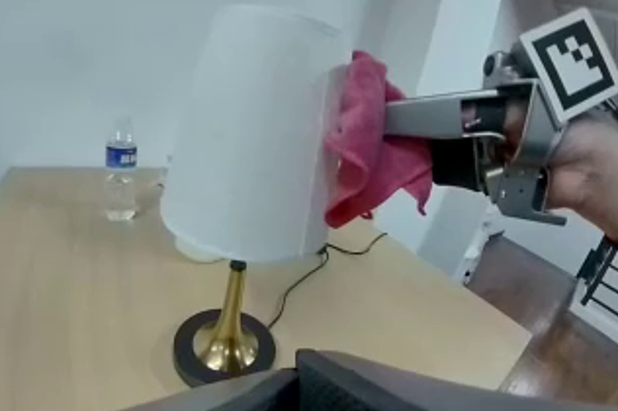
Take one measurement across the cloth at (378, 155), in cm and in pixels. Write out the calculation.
Real span ≈ 11.6 cm
Opposite edges: (378, 61), (378, 206)
Span in the image = 206 - 61 = 145 px
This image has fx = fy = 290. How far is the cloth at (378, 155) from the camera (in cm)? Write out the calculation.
Depth = focal length * real span / span in the image = 290 * 11.6 / 145 = 23.2 cm
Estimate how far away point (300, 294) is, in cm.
51.7
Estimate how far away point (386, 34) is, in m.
1.180
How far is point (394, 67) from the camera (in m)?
1.174
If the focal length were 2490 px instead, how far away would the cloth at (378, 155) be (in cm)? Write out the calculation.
Depth = focal length * real span / span in the image = 2490 * 11.6 / 145 = 199.2 cm
